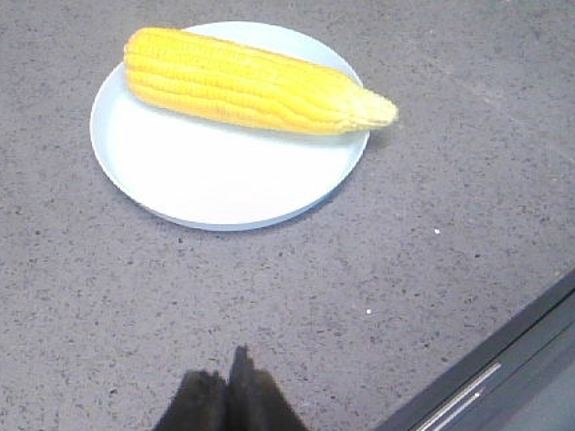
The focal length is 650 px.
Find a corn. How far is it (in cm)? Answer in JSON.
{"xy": [180, 71], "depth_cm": 41.3}
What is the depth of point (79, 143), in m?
0.44
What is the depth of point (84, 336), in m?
0.36
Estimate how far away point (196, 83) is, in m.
0.41
